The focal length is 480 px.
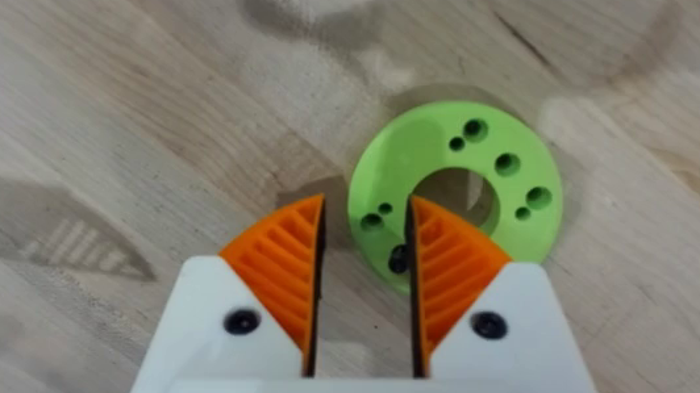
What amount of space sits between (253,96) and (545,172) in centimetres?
13.5

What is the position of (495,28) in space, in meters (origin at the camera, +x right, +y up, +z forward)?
(0.062, 0.072, 0.205)

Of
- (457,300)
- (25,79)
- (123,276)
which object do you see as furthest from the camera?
(123,276)

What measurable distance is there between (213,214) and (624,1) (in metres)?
0.21

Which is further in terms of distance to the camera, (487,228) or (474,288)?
(487,228)

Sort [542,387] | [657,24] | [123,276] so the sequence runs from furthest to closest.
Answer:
[123,276]
[657,24]
[542,387]

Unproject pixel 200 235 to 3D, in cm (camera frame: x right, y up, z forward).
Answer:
(-7.5, -2.0, 24.3)

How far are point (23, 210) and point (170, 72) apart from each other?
11.0 centimetres

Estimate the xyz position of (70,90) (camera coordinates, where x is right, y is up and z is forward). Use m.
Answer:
(-0.132, 0.050, 0.229)

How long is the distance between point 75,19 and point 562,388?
240mm

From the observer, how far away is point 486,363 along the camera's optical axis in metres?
0.11

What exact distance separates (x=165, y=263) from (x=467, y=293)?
0.17m

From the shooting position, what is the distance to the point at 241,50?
0.22 metres

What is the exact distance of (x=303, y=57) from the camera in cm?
21.5

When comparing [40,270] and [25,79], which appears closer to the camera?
[25,79]

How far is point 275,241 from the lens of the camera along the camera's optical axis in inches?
6.25

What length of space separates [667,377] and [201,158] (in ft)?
0.84

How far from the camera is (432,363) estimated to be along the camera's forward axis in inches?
4.37

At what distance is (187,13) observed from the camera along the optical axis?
21.5 centimetres

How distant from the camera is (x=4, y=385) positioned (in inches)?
11.01

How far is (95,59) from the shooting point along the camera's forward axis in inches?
8.83

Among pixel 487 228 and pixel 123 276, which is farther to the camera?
pixel 123 276

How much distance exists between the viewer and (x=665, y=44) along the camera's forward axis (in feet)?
0.66
